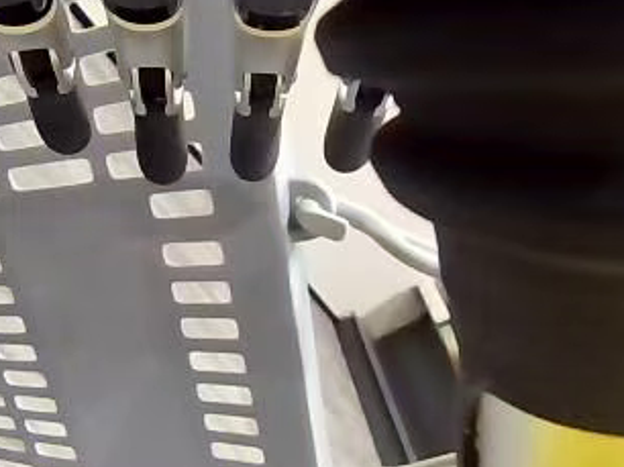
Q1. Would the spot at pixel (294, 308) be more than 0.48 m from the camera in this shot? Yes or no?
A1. no

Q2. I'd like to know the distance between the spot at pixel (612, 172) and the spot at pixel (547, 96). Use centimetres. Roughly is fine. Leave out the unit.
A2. 1

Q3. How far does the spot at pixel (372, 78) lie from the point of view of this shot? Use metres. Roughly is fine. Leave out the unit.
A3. 0.08

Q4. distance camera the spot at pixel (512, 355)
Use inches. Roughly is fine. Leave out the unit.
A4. 4

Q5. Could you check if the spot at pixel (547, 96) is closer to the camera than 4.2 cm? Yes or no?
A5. no

